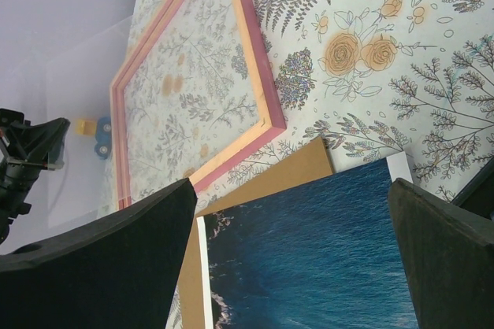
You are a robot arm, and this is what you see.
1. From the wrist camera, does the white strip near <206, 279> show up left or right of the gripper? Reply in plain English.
left
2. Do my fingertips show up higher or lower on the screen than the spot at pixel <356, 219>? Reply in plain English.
The fingertips are higher in the image.
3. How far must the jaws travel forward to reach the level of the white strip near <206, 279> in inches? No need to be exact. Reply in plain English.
Close to 2 inches.
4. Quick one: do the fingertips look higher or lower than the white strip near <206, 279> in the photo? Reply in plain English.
The fingertips are higher in the photo.
